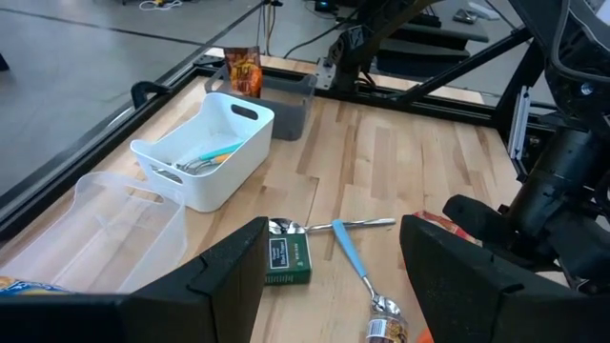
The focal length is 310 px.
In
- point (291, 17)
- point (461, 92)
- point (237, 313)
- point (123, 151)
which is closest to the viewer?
point (237, 313)

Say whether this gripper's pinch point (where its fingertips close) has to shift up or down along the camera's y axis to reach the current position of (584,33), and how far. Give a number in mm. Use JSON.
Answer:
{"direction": "up", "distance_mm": 146}

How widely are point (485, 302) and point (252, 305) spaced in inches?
2.26

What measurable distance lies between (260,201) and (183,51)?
3.114 metres

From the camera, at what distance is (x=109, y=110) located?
2224 millimetres

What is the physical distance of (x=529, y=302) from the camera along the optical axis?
2.08 inches

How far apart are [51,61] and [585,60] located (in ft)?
11.831

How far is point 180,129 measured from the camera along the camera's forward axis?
51.2 cm

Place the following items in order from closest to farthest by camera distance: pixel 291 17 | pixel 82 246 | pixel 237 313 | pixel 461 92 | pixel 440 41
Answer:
pixel 237 313, pixel 82 246, pixel 461 92, pixel 440 41, pixel 291 17

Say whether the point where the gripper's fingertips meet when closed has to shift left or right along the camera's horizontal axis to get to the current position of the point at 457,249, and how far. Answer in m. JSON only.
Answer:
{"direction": "right", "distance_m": 0.028}

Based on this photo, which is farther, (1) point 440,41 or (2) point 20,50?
(2) point 20,50

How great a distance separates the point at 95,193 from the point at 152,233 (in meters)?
0.123

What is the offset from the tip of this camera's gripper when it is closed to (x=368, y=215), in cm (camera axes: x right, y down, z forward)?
(8.3, 4.5, 36.5)

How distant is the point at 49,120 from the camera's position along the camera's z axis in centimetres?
207.9

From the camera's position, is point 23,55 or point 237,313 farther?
point 23,55

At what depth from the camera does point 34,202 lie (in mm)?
419

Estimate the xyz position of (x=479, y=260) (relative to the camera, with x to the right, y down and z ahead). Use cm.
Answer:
(4.0, 2.0, 7.1)

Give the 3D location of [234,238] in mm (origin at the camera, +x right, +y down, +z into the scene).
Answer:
(-20, 18, 86)

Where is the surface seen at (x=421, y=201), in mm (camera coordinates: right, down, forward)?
(188, 45, 508)

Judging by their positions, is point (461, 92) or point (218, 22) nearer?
point (461, 92)

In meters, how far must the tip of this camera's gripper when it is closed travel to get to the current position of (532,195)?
0.296

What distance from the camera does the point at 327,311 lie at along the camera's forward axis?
1.181 feet

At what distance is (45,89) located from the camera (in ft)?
7.727

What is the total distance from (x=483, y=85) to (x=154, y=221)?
2.676 m

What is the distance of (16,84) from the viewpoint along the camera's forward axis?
2.374 m

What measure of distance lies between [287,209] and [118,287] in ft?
0.772

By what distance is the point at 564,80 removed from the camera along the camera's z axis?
282mm
